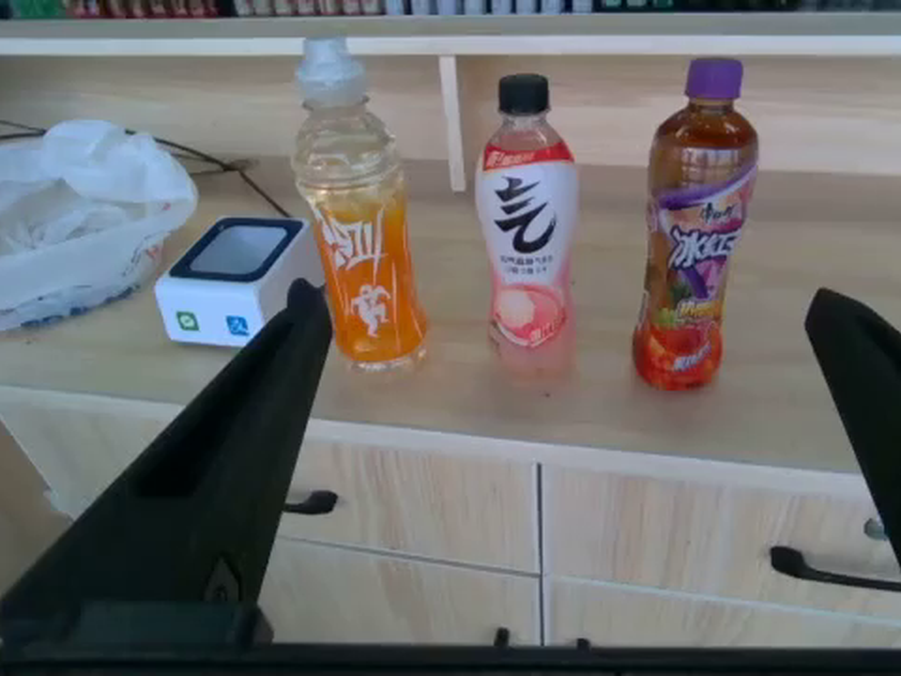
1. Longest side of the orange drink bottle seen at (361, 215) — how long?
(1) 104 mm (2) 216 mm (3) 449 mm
(2) 216 mm
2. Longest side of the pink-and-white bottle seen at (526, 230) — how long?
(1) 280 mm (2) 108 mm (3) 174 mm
(3) 174 mm
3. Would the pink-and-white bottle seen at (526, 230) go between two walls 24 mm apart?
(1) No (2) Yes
(1) No
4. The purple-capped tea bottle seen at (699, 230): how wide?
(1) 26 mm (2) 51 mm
(2) 51 mm
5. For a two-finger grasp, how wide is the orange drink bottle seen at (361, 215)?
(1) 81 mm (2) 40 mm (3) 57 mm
(3) 57 mm
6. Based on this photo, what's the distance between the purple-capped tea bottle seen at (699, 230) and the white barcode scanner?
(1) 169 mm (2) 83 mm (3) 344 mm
(3) 344 mm
